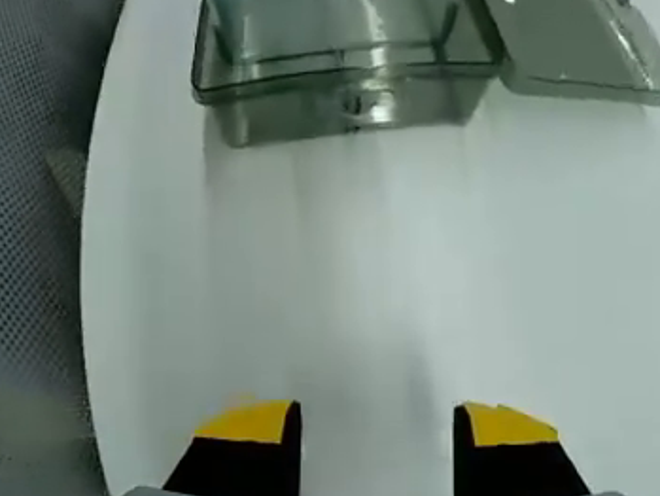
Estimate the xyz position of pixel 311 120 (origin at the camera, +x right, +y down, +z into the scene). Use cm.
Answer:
(-0.8, -5.1, 15.5)

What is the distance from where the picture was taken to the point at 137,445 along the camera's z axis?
0.144 metres

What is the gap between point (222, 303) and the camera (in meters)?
0.157

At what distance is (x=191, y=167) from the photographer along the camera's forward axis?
172 mm

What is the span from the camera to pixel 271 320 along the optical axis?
15.5 cm

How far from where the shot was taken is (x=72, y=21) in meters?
0.196

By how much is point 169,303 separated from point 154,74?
122mm

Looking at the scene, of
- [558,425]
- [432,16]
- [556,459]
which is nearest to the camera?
[556,459]

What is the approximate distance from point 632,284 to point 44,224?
0.957 ft

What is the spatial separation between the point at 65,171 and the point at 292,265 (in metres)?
0.145

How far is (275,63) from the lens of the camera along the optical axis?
0.182 metres

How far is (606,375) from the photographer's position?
139 millimetres

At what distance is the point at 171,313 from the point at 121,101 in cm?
11.7

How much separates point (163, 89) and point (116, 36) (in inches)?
2.69

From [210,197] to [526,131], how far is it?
149 millimetres

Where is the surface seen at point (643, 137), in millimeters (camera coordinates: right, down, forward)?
(173, -60, 166)

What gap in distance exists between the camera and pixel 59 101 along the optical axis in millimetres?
192

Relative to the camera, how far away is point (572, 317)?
5.79 inches

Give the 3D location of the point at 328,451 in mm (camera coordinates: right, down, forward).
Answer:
(-3, 79, 141)

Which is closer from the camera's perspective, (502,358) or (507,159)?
(502,358)

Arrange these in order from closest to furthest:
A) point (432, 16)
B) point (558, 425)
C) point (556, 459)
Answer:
point (556, 459) < point (558, 425) < point (432, 16)

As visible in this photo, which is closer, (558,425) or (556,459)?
(556,459)

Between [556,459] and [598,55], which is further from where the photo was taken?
[598,55]
